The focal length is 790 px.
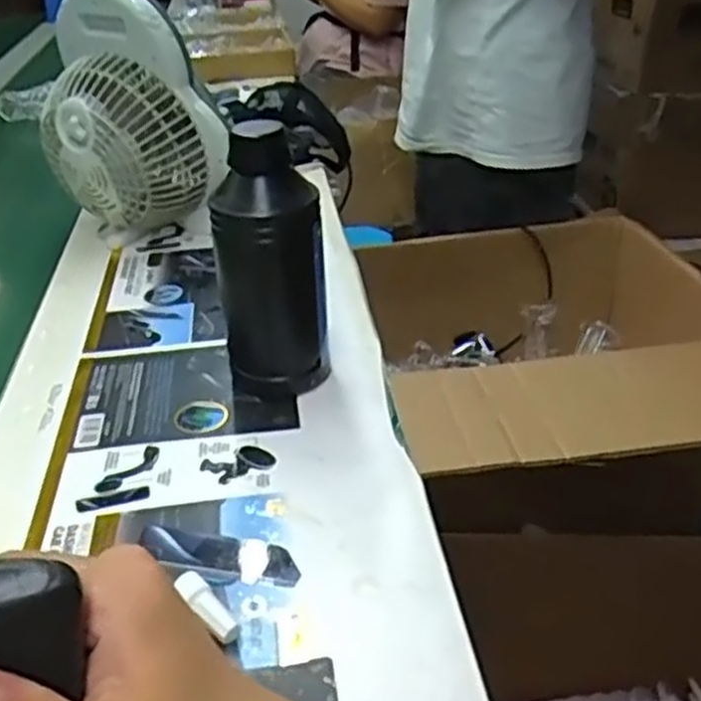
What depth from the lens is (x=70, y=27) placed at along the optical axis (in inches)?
34.00

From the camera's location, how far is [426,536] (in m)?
0.532

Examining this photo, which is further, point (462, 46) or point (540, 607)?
point (462, 46)

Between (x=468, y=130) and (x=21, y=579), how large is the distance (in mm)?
1142

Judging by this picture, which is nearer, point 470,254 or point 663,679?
point 663,679

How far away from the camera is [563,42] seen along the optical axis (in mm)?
1134

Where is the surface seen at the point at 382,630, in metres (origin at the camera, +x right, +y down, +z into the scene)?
(0.019, 0.165, 0.474)

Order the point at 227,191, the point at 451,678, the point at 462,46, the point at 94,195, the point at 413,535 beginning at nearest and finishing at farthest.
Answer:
1. the point at 451,678
2. the point at 413,535
3. the point at 227,191
4. the point at 94,195
5. the point at 462,46

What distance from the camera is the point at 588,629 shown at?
1.123 metres

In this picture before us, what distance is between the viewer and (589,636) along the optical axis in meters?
1.131

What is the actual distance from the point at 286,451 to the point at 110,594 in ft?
1.145

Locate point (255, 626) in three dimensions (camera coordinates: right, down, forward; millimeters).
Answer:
(-57, 164, 476)

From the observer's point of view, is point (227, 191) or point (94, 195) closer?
point (227, 191)

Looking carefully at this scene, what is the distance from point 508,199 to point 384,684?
3.374 ft

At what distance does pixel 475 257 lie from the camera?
1279 mm

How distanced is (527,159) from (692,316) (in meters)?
0.357

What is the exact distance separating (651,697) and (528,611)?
0.198 meters

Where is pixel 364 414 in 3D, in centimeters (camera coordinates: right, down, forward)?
(1.1, 5.2, 65.5)

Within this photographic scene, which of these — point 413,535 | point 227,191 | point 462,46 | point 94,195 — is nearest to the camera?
point 413,535

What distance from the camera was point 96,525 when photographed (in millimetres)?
552

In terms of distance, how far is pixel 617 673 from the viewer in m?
1.149

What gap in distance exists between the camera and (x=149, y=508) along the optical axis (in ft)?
1.853

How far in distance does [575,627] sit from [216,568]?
769mm
